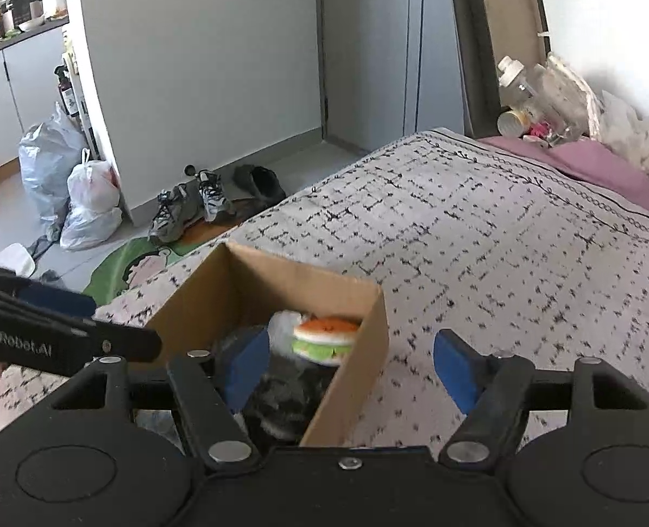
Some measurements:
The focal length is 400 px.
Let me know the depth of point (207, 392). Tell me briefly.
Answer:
Its depth is about 7.8 cm.
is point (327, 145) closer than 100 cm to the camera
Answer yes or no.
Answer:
No
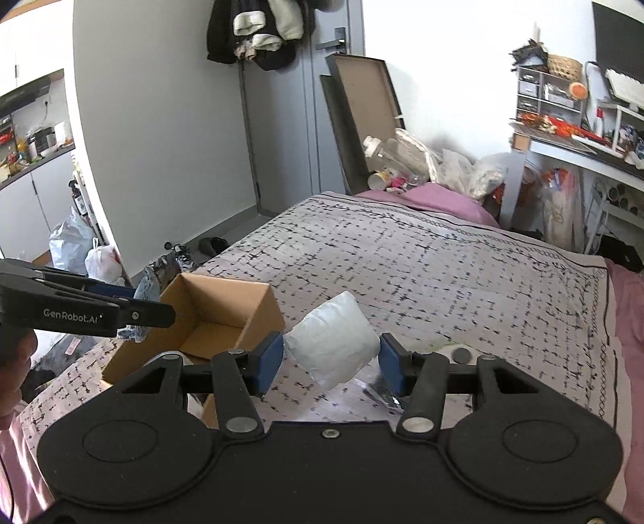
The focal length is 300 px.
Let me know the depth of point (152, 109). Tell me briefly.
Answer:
Its depth is about 109.2 cm.
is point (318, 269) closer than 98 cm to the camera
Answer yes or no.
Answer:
Yes
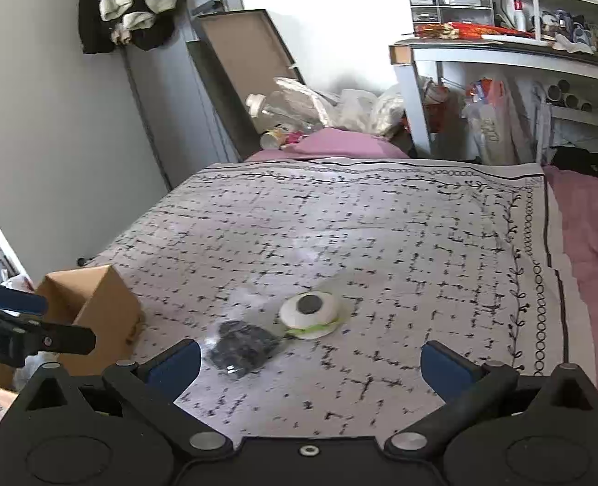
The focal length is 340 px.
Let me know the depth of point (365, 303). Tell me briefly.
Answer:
Its depth is about 35.5 cm.
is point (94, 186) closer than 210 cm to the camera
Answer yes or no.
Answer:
Yes
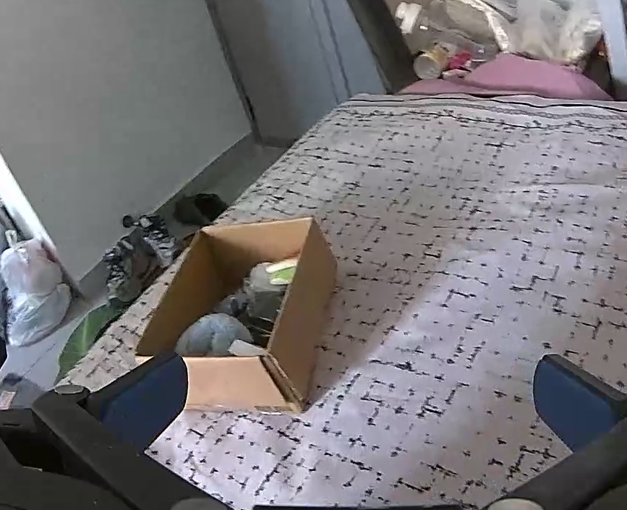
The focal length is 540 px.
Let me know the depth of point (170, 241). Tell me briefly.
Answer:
Its depth is about 163.4 cm.
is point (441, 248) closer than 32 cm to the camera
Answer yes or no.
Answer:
No
